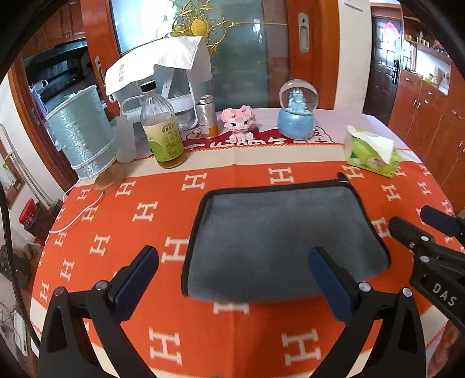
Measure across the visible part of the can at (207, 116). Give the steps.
Physical size ≈ 4.9 cm
Edges: (197, 119), (216, 115)
Size in the image = sqrt((216 - 197)^2 + (119 - 115)^2) = 19 px
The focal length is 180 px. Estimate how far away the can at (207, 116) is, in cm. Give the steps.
Depth = focal length * physical size / size in the image = 180 * 4.9 / 19 = 46.4 cm
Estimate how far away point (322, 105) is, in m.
0.57
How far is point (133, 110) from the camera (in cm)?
41.6
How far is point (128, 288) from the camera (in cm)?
7.0
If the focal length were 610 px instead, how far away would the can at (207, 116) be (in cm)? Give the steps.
Depth = focal length * physical size / size in the image = 610 * 4.9 / 19 = 157.3 cm
